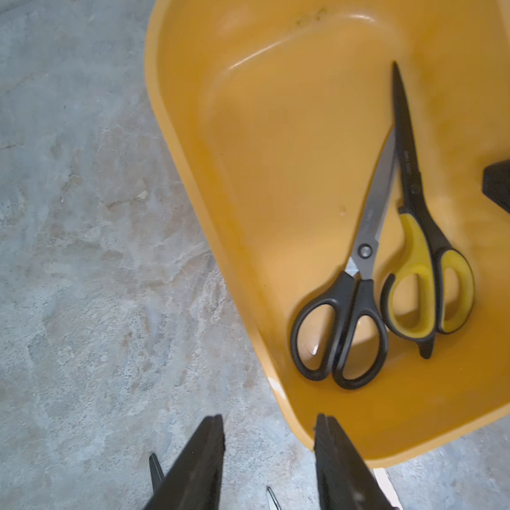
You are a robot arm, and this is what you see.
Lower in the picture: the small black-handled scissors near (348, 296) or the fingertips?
In the picture, the fingertips appear lower than the small black-handled scissors near (348, 296).
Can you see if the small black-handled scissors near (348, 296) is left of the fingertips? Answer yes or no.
No.
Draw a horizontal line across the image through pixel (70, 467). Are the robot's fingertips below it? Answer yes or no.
No.
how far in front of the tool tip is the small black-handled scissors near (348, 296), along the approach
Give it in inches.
About 4 in, forward only.
